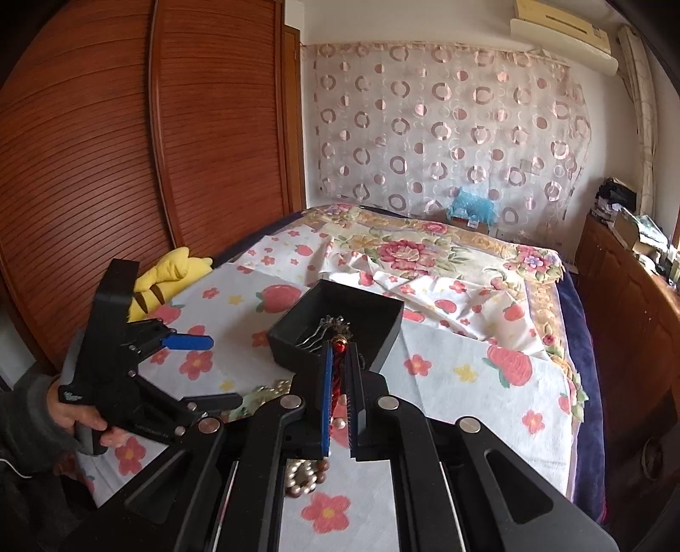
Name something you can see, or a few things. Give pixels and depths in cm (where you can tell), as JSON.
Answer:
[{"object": "yellow plush toy", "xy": [170, 272], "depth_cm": 62.3}, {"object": "red cord", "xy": [337, 378]}]

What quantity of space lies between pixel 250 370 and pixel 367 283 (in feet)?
2.150

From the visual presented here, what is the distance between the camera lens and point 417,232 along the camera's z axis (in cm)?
128.5

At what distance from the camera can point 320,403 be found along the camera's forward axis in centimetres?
8.0

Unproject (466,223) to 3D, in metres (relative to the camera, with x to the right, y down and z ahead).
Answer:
(0.906, -0.447, 1.670)

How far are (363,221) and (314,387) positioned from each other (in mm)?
1368

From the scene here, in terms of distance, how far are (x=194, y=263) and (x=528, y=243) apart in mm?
2121

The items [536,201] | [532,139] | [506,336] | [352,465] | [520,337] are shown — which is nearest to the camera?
[352,465]

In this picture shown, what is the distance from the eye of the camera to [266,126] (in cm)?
108.6

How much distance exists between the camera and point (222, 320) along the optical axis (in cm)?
39.2

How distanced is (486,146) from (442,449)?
6.746ft

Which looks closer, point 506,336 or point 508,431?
point 508,431

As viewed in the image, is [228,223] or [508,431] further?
[228,223]

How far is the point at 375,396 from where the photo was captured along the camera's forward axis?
84 mm

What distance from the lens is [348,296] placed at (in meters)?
0.364

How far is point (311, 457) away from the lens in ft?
0.219

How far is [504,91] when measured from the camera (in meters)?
1.163

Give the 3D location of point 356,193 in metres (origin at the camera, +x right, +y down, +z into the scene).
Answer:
(0.156, -0.809, 2.189)
